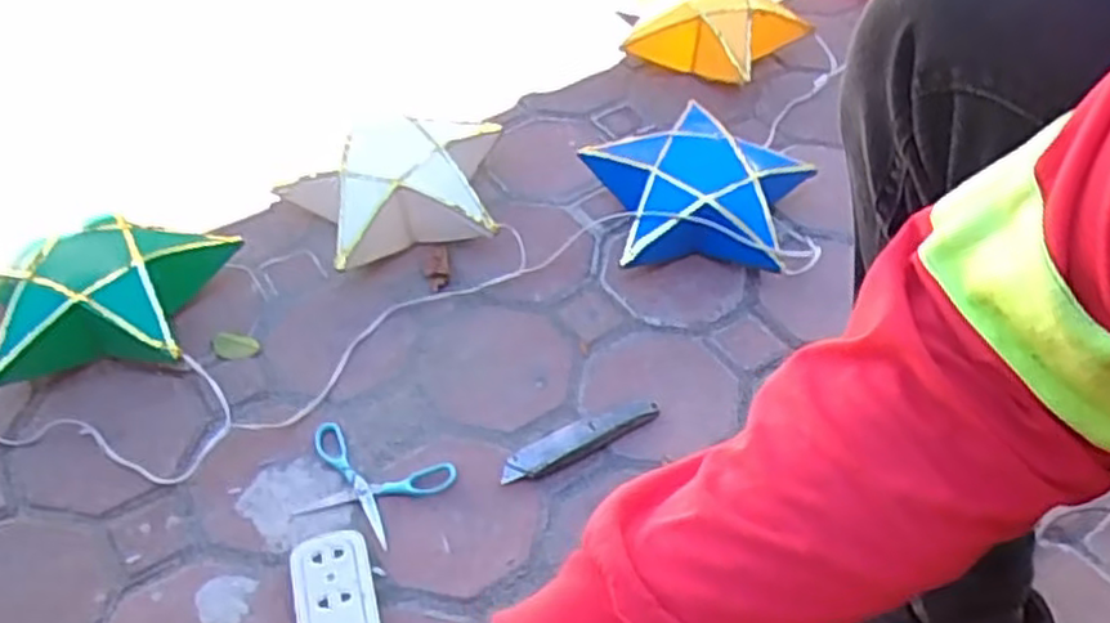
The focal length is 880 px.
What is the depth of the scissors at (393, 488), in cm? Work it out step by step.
Edges: (313, 434), (454, 483)
Physical size across the line of sight: about 12.7 cm
Size in the image = sqrt((454 - 313)^2 + (483 - 434)^2) = 149 px
Depth = focal length * physical size / size in the image = 880 * 12.7 / 149 = 75.0 cm
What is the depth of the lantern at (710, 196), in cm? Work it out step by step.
Edges: (588, 168), (815, 168)
Physical size across the line of sight: about 24.5 cm
Size in the image = 815 - 588 = 227 px
Depth = focal length * physical size / size in the image = 880 * 24.5 / 227 = 95.0 cm
